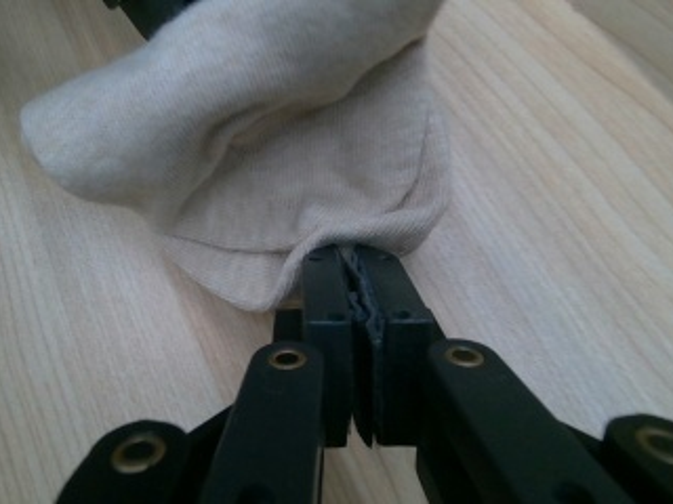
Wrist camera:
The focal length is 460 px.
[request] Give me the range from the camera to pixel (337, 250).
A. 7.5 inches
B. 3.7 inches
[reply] B.
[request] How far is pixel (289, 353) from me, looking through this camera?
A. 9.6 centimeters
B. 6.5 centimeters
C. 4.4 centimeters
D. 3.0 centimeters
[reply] B.
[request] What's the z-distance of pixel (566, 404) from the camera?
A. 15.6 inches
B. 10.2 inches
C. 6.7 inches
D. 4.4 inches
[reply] D.
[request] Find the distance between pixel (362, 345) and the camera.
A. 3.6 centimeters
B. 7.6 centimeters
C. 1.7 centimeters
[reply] B.
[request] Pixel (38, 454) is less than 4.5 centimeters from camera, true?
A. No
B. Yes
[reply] A.
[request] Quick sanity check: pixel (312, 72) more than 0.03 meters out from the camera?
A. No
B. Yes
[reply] B.
